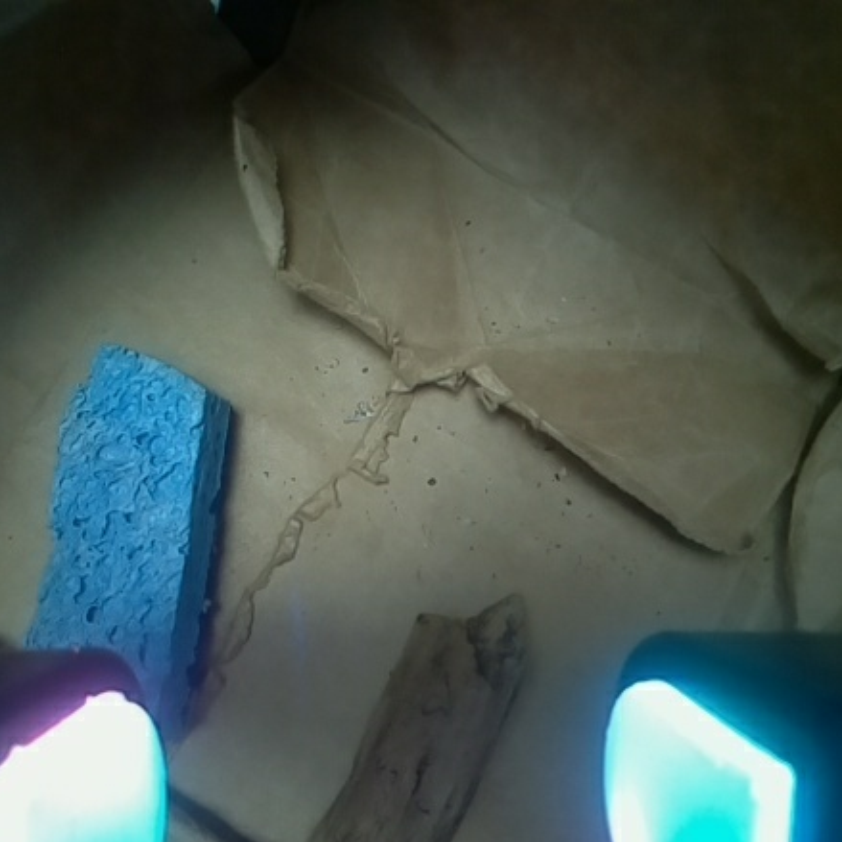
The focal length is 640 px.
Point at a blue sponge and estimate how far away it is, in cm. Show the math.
Pixel: (133, 530)
Edge pixels: (53, 529), (214, 555)
Span in the image = √((214 − 53)² + (555 − 529)²) = 163 px
Actual span ≈ 3.0 cm
Depth = focal length × actual span ÷ span in the image = 640 × 3.0 ÷ 163 = 11.8 cm
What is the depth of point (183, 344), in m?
0.137
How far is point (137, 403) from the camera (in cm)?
12.0
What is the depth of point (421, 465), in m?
0.138
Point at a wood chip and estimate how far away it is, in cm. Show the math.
Pixel: (421, 758)
Edge pixels: (369, 723), (480, 778)
Span in the image = √((480 − 369)² + (778 − 723)²) = 124 px
Actual span ≈ 2.5 cm
Depth = focal length × actual span ÷ span in the image = 640 × 2.5 ÷ 124 = 12.9 cm
